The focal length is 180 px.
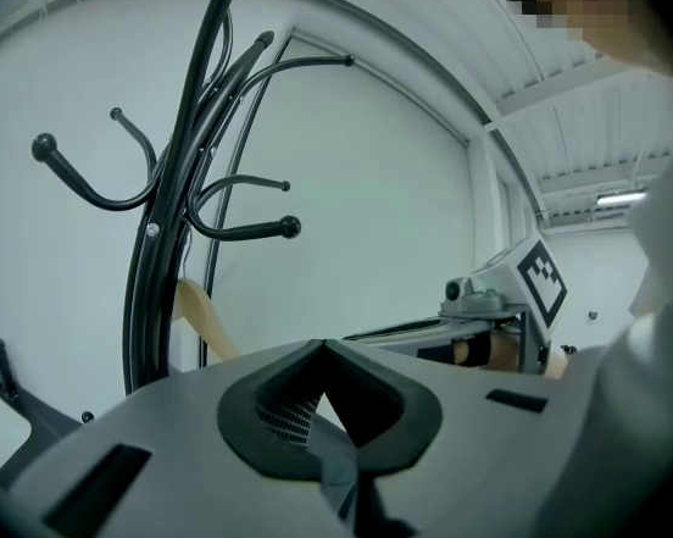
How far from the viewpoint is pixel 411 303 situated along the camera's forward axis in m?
0.907

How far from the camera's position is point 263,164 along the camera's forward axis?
0.575 metres

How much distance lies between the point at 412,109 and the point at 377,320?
1.381 m

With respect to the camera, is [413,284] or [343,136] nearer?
[343,136]

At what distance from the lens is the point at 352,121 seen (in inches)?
29.44

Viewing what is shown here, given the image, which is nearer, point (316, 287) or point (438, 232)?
point (316, 287)

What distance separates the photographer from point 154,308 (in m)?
0.134

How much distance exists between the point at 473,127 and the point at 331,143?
132.5 cm

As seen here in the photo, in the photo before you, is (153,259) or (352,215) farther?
(352,215)

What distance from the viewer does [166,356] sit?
0.149 meters

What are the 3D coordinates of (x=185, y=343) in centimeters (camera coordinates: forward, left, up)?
(43.8, 44.8, -23.5)

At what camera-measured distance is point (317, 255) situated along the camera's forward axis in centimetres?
67.6

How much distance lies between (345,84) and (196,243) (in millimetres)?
1082

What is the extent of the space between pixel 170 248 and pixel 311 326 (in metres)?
0.581

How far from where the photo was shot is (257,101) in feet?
1.766

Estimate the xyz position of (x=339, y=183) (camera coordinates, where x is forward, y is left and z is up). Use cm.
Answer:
(71.4, -1.6, 35.3)

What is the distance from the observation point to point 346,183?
0.730 meters

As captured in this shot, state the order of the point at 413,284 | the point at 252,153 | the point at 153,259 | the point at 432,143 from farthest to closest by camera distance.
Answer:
the point at 432,143 > the point at 413,284 > the point at 252,153 > the point at 153,259

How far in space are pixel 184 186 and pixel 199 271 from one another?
447 mm

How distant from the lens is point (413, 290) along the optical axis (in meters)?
0.914

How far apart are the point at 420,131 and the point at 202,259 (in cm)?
141.0

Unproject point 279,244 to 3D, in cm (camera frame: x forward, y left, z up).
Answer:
(61.3, 19.6, 8.4)

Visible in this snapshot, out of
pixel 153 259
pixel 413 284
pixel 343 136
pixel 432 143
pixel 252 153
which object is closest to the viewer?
pixel 153 259
